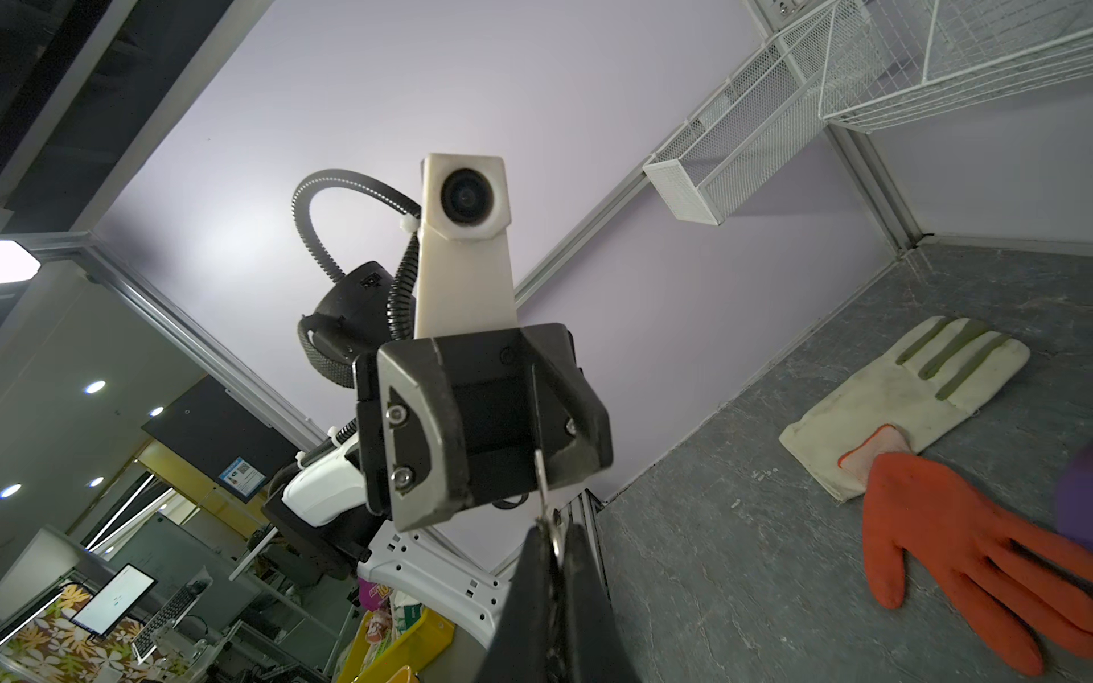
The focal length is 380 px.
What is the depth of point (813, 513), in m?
0.451
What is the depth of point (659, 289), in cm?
67.9
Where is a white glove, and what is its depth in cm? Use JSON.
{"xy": [911, 396], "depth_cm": 45.1}
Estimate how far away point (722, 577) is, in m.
0.475
